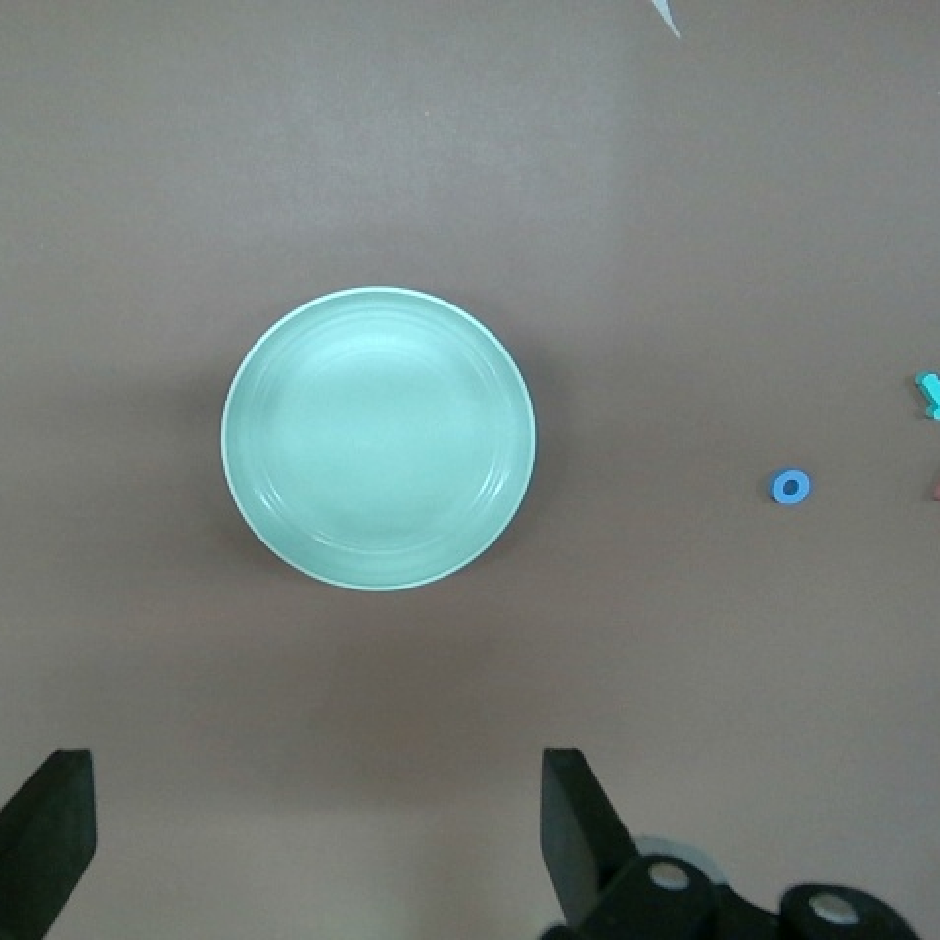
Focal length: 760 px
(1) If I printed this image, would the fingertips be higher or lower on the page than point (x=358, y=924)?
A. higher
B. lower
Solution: A. higher
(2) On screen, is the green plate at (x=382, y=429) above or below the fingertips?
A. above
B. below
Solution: A. above
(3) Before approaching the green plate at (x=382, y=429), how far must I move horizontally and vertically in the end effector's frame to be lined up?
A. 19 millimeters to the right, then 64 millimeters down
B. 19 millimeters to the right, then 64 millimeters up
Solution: B. 19 millimeters to the right, then 64 millimeters up
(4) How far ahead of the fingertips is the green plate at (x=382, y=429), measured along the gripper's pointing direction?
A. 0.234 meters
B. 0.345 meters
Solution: B. 0.345 meters
